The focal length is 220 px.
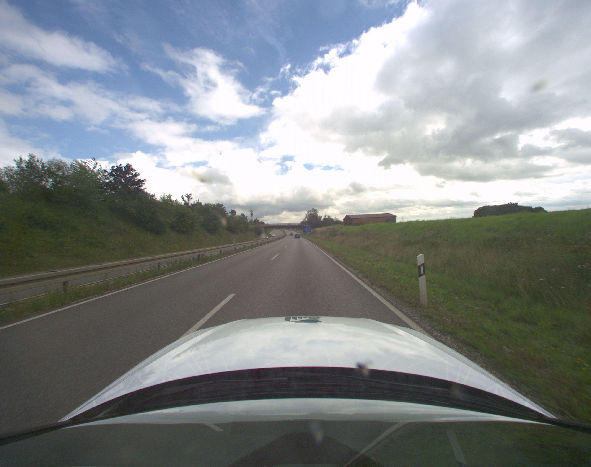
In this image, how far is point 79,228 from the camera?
23.6 m

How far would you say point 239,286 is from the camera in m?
6.54

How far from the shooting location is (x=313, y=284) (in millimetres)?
6630

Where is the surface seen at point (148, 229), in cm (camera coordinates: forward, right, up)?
(3419, -2337, 40)

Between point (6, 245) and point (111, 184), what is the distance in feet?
65.8

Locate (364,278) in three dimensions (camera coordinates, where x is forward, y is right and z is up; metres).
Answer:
(7.62, 2.25, -1.56)

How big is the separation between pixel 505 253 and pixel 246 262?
11237 millimetres

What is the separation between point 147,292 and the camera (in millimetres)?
6230

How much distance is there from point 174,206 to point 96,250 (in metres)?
27.8

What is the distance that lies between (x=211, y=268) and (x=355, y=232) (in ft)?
77.8

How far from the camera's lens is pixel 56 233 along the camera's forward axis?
20281mm

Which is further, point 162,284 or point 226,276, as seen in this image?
point 226,276

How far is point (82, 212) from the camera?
26.3m

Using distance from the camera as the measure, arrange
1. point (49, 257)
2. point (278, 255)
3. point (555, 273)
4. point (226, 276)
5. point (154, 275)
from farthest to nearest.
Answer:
point (49, 257) → point (278, 255) → point (154, 275) → point (226, 276) → point (555, 273)

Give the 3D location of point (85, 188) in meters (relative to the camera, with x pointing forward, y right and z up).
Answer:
(29.88, -28.96, 5.89)

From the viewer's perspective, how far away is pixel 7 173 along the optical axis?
1115 inches

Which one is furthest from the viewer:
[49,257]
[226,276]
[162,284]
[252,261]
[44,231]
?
[44,231]

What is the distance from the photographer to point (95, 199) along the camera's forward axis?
26751 millimetres

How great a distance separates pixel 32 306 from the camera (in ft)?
17.3

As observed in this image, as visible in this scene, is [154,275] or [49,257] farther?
[49,257]

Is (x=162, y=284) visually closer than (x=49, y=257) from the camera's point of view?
Yes

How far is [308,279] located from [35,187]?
3307 centimetres

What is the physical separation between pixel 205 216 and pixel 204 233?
690 centimetres
